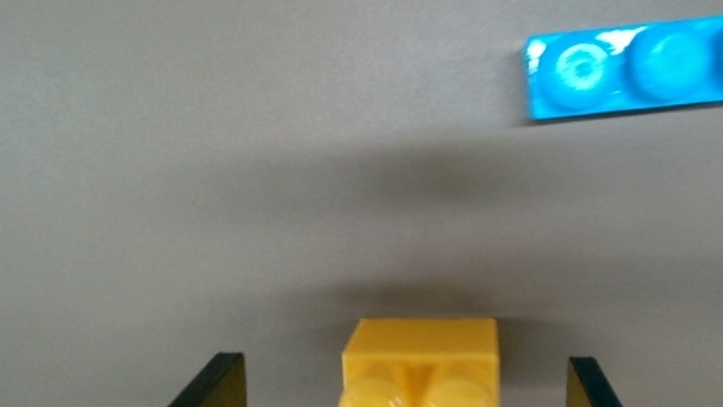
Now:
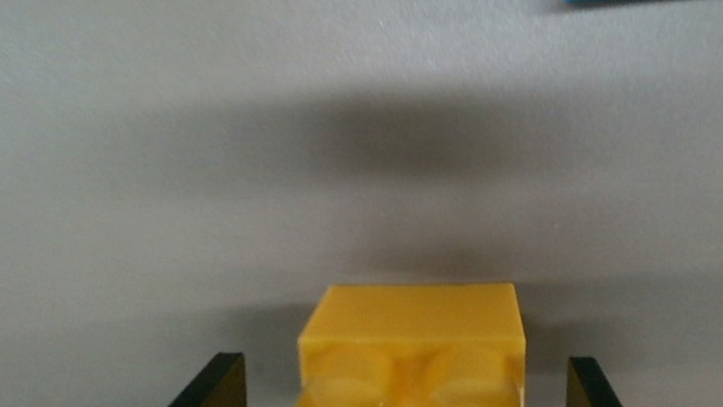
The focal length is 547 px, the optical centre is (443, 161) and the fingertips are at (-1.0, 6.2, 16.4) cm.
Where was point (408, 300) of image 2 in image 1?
[417, 330]
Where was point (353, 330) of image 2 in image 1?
[379, 348]
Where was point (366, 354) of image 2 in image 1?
[388, 365]
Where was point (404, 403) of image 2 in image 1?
[414, 399]
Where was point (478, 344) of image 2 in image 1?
[466, 360]
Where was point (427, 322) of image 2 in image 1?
[430, 345]
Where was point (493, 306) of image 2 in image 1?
[477, 333]
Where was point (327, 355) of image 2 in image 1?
[361, 366]
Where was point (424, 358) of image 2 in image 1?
[427, 368]
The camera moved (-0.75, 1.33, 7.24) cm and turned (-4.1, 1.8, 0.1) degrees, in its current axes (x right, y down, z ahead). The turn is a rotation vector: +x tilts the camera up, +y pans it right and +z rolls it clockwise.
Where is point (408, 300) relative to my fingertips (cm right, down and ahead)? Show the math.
Same point in image 1: (417, 330)
Lens distortion: small, but the parallax is too slight for a reliable depth
Depth: about 17.5 cm
Right of the camera = (x - centre x) * depth / focal length = (408 - 443) * 17.5 / 547 = -1.1 cm
Down from the camera = (y - centre y) * depth / focal length = (300 - 161) * 17.5 / 547 = 4.4 cm
From the fingertips = (right, down, depth) - fingertips = (-1.1, 4.4, 17.5) - (-1.0, 6.2, 16.4) = (-0.1, -1.8, 1.1) cm
Between the fingers? maybe
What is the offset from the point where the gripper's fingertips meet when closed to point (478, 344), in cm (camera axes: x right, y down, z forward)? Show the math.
Same point in image 1: (466, 360)
Lens distortion: small
Corrected for the turn = (466, 360) rotated by (4.1, -1.8, -0.1) degrees = (449, 317)
Disparity in x = 449 - 478 = -29 px
Pixels from centre = 449 - 443 = 6 px
Depth = (focal length * move right - pixels from centre * move ahead) / disparity = (547 * (-0.75) - 6 * 7.24) / (-29) = (-410.25 - 43.44) / (-29) = -453.69 / (-29) = 15.6 cm
Right of the camera = (x - centre x) * depth / focal length = (478 - 443) * 15.6 / 547 = 1.0 cm
Down from the camera = (y - centre y) * depth / focal length = (344 - 161) * 15.6 / 547 = 5.2 cm
From the fingertips = (right, down, depth) - fingertips = (1.0, 5.2, 15.6) - (-1.0, 6.2, 16.4) = (2.0, -1.0, -0.8) cm
Between the fingers? maybe
